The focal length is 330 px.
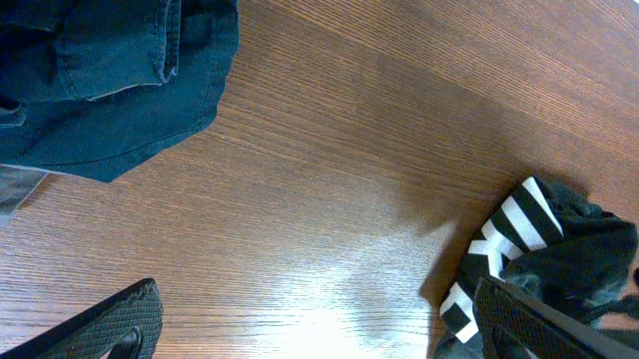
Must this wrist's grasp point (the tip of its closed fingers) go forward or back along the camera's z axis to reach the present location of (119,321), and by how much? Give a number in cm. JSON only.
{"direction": "back", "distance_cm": 1.9}

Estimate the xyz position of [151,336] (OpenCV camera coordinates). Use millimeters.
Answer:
(-48, 44, 90)

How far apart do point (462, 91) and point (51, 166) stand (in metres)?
0.305

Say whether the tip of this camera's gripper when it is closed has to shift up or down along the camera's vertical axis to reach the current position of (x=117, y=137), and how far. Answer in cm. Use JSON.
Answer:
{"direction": "up", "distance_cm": 5.5}

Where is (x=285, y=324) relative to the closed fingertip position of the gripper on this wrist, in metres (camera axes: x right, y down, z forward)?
(-0.032, 0.101, 0.206)

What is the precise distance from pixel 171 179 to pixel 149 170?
16 millimetres

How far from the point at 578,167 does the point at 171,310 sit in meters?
0.459

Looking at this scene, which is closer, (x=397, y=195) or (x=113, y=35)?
(x=113, y=35)

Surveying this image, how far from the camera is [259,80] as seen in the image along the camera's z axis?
23.5cm

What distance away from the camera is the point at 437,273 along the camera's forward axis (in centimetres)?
35.0

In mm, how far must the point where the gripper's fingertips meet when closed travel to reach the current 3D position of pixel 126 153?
129

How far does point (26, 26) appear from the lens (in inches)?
4.50

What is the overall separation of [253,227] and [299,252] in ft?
0.159

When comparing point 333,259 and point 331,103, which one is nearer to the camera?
point 331,103

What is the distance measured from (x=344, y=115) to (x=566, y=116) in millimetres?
263

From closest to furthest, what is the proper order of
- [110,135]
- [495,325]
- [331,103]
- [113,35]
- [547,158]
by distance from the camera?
[495,325] → [113,35] → [110,135] → [331,103] → [547,158]

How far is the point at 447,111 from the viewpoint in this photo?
0.297 meters

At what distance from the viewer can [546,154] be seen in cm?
35.6

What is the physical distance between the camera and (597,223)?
0.290 meters

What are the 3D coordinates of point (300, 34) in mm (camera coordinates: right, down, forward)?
(-15, -107, 236)

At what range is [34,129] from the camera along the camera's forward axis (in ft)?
0.466

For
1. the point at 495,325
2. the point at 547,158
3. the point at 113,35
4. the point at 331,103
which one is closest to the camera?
the point at 495,325

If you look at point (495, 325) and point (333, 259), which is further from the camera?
point (333, 259)

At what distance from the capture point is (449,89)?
292 mm

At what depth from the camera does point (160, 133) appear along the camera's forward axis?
17.3 centimetres

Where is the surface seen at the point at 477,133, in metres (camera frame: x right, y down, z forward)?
(0.154, -0.046, 0.316)
